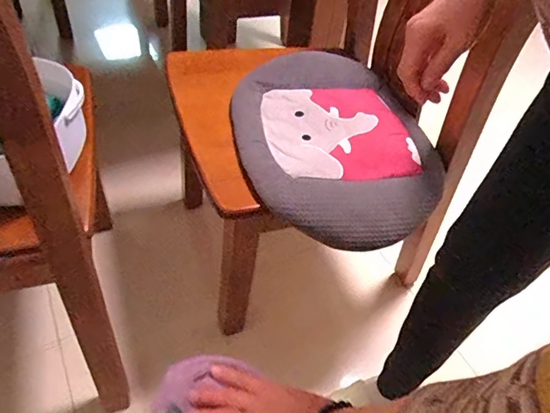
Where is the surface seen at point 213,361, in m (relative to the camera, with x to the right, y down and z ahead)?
(-0.071, 0.179, 0.526)

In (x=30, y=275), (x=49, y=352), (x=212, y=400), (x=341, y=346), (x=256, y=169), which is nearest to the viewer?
(x=212, y=400)

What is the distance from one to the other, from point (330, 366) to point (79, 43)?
188.2 cm

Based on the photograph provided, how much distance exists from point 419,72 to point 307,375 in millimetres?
784

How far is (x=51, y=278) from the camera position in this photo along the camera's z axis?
2.159 feet

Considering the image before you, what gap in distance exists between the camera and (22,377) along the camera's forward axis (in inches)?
39.17

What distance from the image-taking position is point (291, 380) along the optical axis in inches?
40.44

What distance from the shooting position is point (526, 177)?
59.5 cm

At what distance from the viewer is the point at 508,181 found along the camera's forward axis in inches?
23.92

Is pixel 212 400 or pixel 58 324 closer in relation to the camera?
pixel 212 400

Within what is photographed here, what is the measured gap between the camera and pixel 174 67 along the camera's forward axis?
95.1 centimetres

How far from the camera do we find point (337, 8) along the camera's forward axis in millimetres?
1113

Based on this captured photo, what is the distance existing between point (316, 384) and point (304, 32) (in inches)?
34.84

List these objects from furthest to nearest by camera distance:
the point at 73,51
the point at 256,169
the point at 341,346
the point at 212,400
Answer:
the point at 73,51 → the point at 341,346 → the point at 256,169 → the point at 212,400

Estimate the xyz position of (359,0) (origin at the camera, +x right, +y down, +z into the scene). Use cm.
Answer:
(17.4, -42.5, 93.6)

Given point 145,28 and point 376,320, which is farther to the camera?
point 145,28

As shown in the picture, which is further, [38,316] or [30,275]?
[38,316]

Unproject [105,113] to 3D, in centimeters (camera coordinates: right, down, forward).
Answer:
(-49.8, -27.4, 133.6)

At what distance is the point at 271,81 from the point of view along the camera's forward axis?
90.0 centimetres

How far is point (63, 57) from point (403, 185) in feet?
6.145

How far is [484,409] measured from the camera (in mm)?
245

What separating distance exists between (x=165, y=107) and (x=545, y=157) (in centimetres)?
119.8

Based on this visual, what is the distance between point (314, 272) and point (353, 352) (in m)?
0.208
